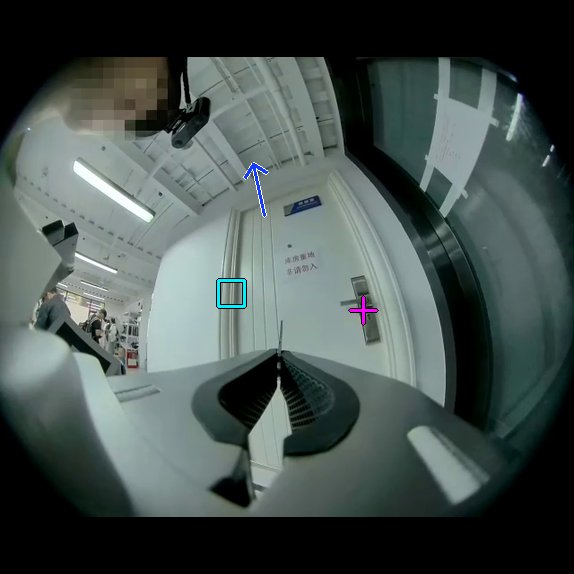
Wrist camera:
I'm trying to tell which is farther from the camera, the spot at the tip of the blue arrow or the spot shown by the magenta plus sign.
Measured from the camera, the farther of the spot at the tip of the blue arrow and the spot shown by the magenta plus sign is the spot at the tip of the blue arrow.
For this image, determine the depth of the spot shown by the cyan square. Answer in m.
From where the picture was taken, the spot shown by the cyan square is about 0.892 meters away.
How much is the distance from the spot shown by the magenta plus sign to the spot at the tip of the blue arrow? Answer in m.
A straight line from the spot shown by the magenta plus sign to the spot at the tip of the blue arrow would be 1.744 meters long.
